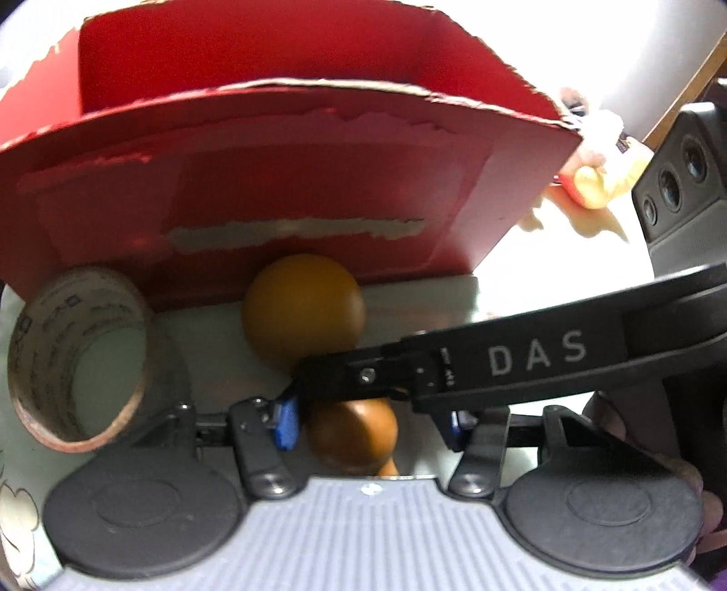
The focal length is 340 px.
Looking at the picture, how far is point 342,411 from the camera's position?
0.119 m

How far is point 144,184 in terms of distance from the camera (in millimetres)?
84

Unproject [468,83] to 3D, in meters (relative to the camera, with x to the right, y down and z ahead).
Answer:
(0.059, -0.139, 0.177)

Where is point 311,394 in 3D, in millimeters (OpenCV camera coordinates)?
(-23, 32, 115)

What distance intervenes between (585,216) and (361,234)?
0.893 ft

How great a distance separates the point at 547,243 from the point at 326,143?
0.720 ft

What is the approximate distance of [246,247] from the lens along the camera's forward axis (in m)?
0.131

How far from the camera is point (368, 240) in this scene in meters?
0.152

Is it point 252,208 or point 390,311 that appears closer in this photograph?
point 252,208

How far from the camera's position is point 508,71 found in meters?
0.143

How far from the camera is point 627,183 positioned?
0.825ft

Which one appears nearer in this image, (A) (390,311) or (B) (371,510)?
(B) (371,510)

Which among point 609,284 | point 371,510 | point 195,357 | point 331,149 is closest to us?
point 371,510

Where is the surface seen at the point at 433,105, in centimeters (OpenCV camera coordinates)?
(1.7, -6.0, 9.0)

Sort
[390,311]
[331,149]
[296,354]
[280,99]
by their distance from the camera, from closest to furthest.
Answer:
[280,99] → [331,149] → [296,354] → [390,311]

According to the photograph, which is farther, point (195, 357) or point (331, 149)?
point (195, 357)

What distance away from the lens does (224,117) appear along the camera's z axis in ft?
0.246

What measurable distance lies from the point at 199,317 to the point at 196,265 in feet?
0.131

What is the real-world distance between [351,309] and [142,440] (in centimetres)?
8.6

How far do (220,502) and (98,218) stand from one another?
102 mm

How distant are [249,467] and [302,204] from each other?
0.090 meters

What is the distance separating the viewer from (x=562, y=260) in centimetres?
24.6

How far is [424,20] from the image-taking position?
189 millimetres
